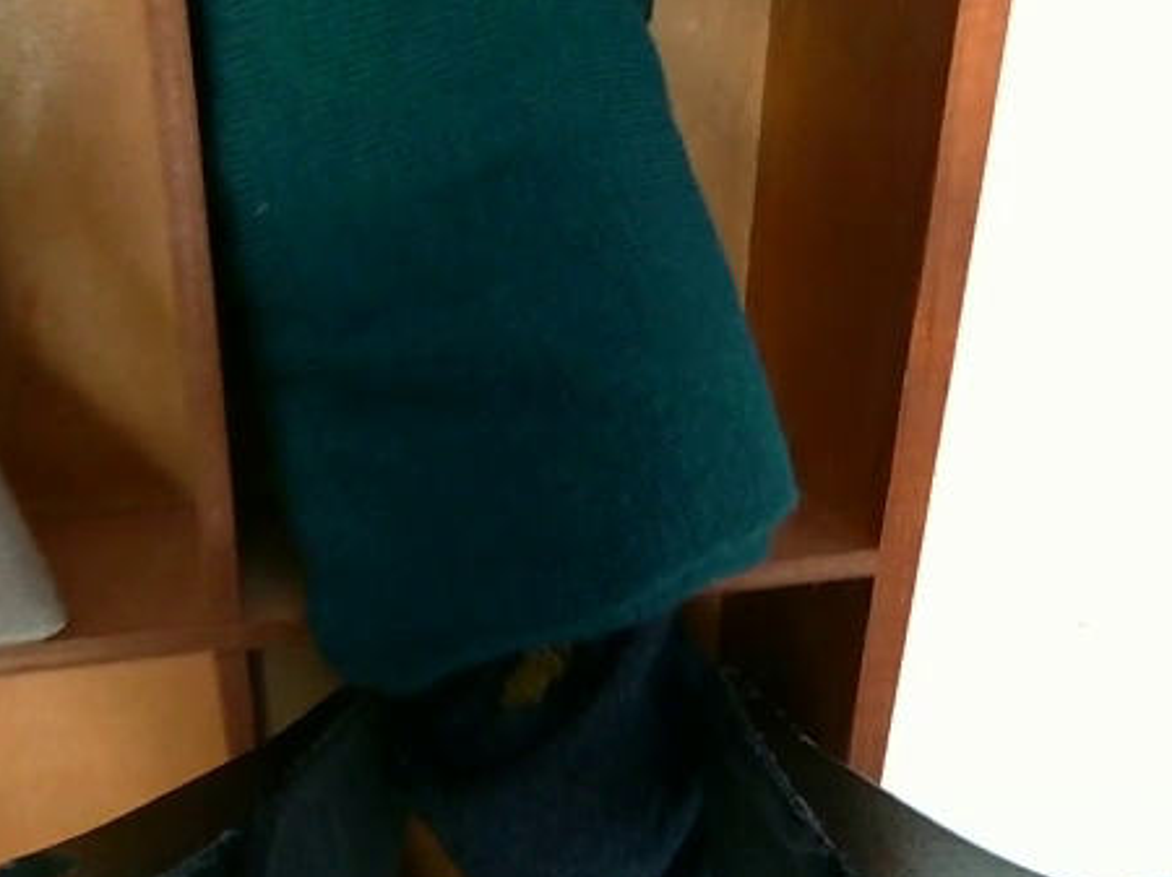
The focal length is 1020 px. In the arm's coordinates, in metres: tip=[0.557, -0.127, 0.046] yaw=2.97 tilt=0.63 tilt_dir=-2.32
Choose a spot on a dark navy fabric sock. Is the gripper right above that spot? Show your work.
Dark navy fabric sock: at (550, 763)
Going straight down, the gripper lands at: (554, 684)
Gap right in the picture ≈ -0.007 m
Gap up in the picture ≈ -0.001 m
Picture right, in the arm's axes = (cos(yaw), sin(yaw)) = (cos(2.97), sin(2.97)) = (-0.985, 0.171)
Picture up, in the arm's axes = (-sin(yaw), cos(yaw)) = (-0.171, -0.985)
Move = gap right * picture right + gap up * picture up = -0.007 * (-0.985, 0.171) + (-0.001) * (-0.171, -0.985) = (0.007, 0.000) m
Target = tip + move = (0.557, -0.127) + (0.007, 0.000) = (0.564, -0.127) m
Length of the move = sqrt(0.007^2 + 0.000^2) = 0.007 m
Lined up (within 0.02 m)? 0.007 < 0.02, so yes
